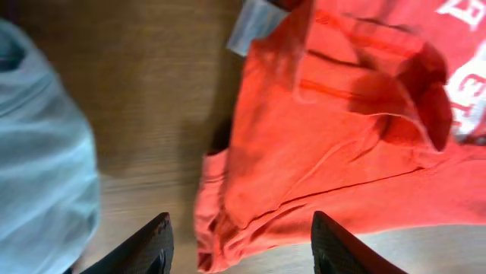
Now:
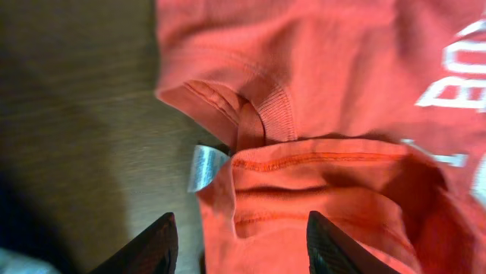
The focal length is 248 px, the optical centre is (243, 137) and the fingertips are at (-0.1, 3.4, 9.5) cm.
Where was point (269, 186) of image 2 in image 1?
[321, 52]
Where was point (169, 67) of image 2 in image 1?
out of view
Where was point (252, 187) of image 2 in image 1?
[308, 48]
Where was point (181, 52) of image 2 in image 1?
out of view
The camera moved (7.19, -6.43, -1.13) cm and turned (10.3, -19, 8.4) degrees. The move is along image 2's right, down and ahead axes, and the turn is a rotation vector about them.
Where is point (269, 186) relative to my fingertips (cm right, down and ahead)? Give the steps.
Match in image 1: (321, 52)
Lens distortion: small
Without the rotation = (321, 52) rotated by (-10.3, 19, -8.4) degrees = (406, 72)
Disparity in x = 406 − 269 = 137 px
Pixels from centre = 406 − 243 = 163 px
Depth = (focal length × move right − pixels from centre × move ahead) / disparity = (248 × 7.19 − 163 × (-1.13)) / 137 = (1783.12 − (-184.19)) / 137 = 1967.31 / 137 = 14.4 cm
Right of the camera = (x − centre x) × depth / focal length = (269 − 243) × 14.4 / 248 = 1.5 cm
Down from the camera = (y − centre y) × depth / focal length = (186 − 137) × 14.4 / 248 = 2.8 cm
Offset = (right, down, depth) − fingertips = (1.5, 2.8, 14.4) − (-0.1, 3.4, 9.5) = (1.6, -0.6, 4.9) cm
Is that point where the fingertips would close? no
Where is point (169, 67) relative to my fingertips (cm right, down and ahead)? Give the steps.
Match in image 1: out of view, so can't triangulate
Estimated depth ≈ 13.5 cm
Right of the camera = (x − centre x) × depth / focal length = (169 − 243) × 13.5 / 248 = -4.0 cm
Down from the camera = (y − centre y) × depth / focal length = (67 − 137) × 13.5 / 248 = -3.8 cm
Offset = (right, down, depth) − fingertips = (-4.0, -3.8, 13.5) − (-0.1, 3.4, 9.5) = (-3.9, -7.2, 4.0) cm
Is that point where the fingertips would close? no
